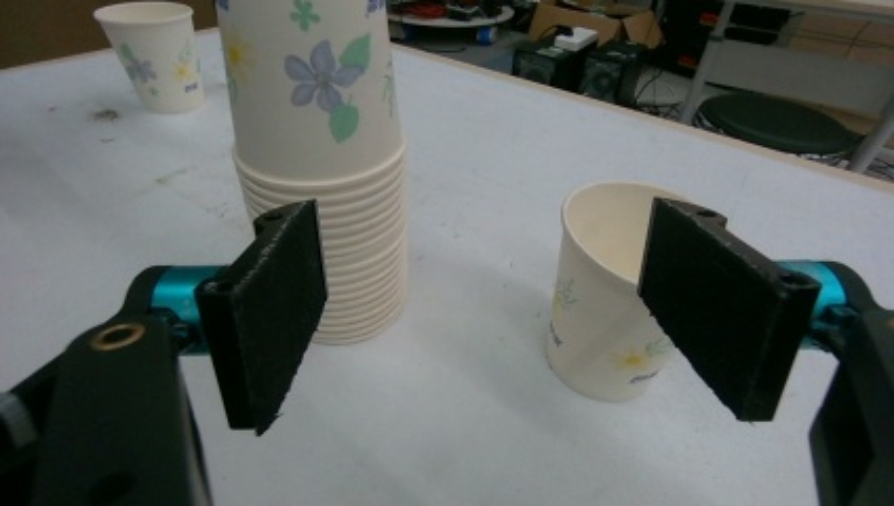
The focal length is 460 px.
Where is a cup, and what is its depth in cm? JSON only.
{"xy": [610, 348], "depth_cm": 18.4}
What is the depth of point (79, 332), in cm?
22.5
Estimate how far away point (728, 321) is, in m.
0.075
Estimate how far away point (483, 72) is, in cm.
54.9
